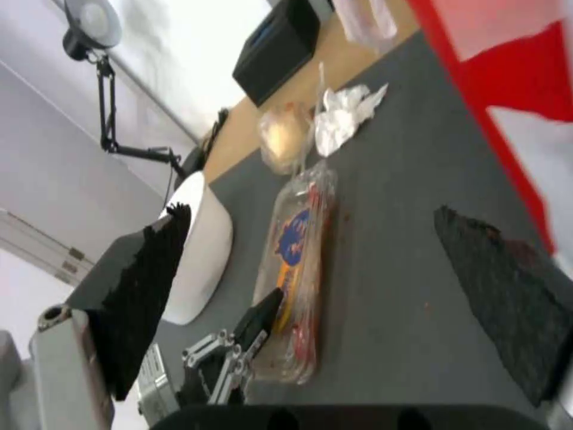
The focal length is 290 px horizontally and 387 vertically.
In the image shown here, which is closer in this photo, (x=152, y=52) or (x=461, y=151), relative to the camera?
(x=461, y=151)

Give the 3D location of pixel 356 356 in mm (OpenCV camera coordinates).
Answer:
(67, 103, 281)

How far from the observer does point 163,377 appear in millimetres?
248

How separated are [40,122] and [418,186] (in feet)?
4.602

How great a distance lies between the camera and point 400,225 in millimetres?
307

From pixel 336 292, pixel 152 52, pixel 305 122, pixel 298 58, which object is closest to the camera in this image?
pixel 336 292

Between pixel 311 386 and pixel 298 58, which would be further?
pixel 298 58

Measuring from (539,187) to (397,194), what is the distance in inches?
7.25

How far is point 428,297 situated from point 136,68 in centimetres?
110.5

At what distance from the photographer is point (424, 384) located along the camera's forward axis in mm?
230

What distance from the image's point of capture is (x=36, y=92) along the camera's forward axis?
1.157 metres

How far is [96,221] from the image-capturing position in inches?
45.54

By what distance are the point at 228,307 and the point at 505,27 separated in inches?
17.22

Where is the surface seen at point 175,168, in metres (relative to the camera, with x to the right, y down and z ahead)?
(-0.385, -0.122, 1.001)

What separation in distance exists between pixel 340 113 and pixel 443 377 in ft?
0.950

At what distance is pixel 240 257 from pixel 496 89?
0.433 metres

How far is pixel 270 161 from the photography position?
50.9 centimetres

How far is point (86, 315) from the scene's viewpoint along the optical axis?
0.225ft

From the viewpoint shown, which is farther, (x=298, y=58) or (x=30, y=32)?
(x=30, y=32)

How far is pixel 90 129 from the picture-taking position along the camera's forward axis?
125.2 centimetres

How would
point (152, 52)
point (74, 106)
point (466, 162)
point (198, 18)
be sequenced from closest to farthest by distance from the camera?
1. point (466, 162)
2. point (198, 18)
3. point (152, 52)
4. point (74, 106)

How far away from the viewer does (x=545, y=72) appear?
0.102 m

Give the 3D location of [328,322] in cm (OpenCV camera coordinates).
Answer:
(4.6, 8.9, 32.1)
